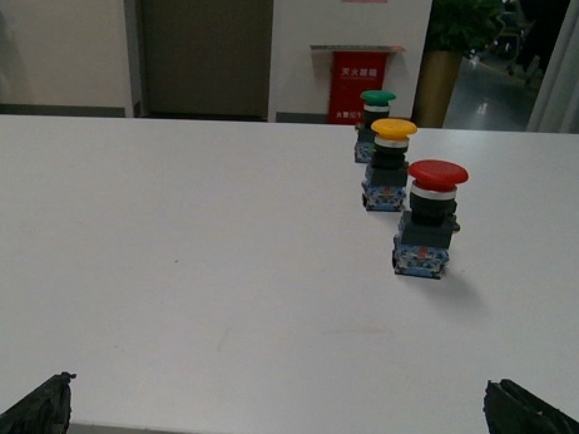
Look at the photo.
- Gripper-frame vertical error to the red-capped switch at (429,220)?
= down: 62 millimetres
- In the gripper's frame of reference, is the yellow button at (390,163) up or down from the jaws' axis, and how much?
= down: 61 millimetres
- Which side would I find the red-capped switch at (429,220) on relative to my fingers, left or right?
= right
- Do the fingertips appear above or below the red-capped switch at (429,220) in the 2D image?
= below
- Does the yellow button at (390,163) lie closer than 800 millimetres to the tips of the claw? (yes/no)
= yes
